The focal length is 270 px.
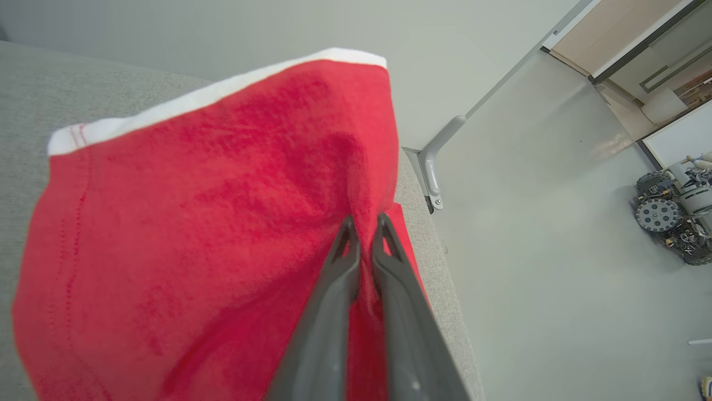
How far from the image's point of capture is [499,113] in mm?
1591

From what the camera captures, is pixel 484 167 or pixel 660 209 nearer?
pixel 484 167

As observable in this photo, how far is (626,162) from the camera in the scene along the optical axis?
2.130 m

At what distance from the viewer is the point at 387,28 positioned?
0.503 metres

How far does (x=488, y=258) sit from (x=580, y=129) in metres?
1.767

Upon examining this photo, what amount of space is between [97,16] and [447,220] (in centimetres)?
99.6

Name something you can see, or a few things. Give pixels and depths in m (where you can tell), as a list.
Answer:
- red garment (194, 222)
- metal bracket (429, 162)
- wheeled machine (667, 214): 1.497 m

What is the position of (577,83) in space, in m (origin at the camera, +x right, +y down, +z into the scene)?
(2.218, -1.184, 2.684)

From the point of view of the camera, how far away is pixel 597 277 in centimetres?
120.1

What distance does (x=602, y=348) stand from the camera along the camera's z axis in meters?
0.980

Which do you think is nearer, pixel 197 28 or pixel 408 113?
pixel 197 28

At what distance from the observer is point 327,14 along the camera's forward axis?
46.7cm

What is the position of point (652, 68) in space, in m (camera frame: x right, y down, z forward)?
(3.012, -1.359, 2.629)

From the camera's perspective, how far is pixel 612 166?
1946 mm

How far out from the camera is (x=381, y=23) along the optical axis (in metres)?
0.492

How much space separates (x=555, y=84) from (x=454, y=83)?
237.8 cm

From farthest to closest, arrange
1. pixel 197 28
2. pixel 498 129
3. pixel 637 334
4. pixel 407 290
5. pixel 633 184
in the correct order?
pixel 633 184 → pixel 498 129 → pixel 637 334 → pixel 197 28 → pixel 407 290

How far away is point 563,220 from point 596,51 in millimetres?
2605
